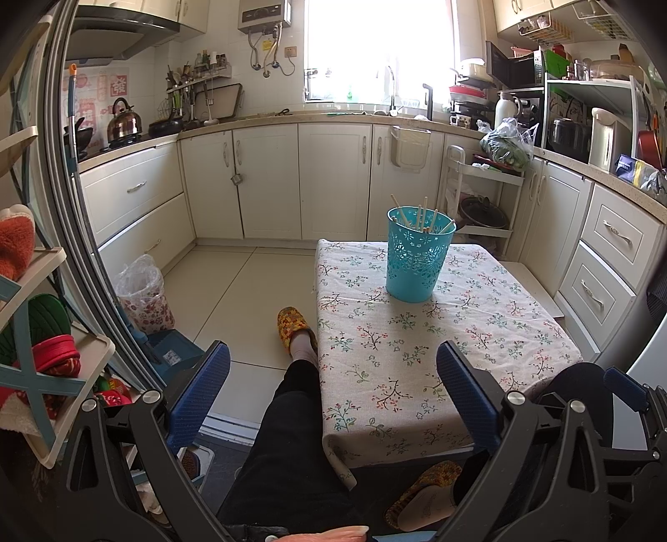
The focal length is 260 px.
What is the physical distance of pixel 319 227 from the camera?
4.723 feet

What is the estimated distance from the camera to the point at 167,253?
50.20 inches

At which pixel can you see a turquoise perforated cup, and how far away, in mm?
(417, 259), 429 mm

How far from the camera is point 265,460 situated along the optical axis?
0.829 feet

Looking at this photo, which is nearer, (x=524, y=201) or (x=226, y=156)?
(x=524, y=201)

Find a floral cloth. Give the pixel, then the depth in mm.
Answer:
[417,358], 372 mm

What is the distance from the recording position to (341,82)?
1.44 meters

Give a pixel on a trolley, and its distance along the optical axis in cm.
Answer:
[479,195], 113.8 cm

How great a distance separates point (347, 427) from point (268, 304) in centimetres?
90.6

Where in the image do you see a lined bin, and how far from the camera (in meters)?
(144, 296), 0.785 meters

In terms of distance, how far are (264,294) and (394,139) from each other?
3.115 feet

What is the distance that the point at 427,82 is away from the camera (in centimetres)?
134.5

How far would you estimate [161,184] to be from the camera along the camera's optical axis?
1130 mm

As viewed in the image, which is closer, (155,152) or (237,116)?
(155,152)

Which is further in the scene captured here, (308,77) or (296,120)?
(308,77)

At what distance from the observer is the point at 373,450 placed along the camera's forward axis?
0.917 feet

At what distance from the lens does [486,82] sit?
1040mm

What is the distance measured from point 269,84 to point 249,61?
0.893 feet

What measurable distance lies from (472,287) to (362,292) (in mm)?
265

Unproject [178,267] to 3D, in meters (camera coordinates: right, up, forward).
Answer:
(-0.943, 0.024, 1.387)

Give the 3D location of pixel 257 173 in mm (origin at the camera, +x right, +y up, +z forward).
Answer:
(-405, 530, 1289)
